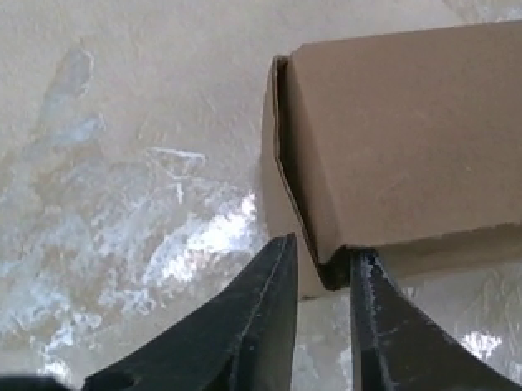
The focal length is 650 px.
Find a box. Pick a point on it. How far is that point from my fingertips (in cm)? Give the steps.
Where the fingertips would meet: at (322, 256), depth ~ 14.8 cm
Box: at (441, 148), depth ~ 14.8 cm
Ahead = object depth - fingertip depth = 14.8 - 14.8 = 0.0 cm
Right of the fingertips ~ 2.7 cm
Down from the fingertips ~ -2.5 cm
Distance = sqrt(ahead**2 + right**2 + down**2) = sqrt(0.0**2 + 2.7**2 + (-2.5)**2) = 3.7 cm
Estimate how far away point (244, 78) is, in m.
0.266
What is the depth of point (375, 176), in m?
0.143
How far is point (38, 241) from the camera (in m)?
0.236
